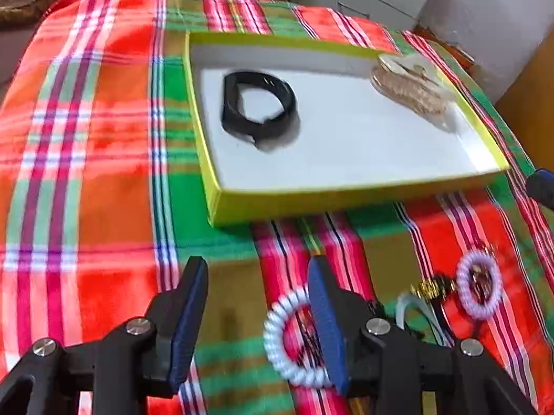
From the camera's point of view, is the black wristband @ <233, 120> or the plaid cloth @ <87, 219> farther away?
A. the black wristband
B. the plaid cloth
A
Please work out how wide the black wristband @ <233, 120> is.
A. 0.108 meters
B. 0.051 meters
B
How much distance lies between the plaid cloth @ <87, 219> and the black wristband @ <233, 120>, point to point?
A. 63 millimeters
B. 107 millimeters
B
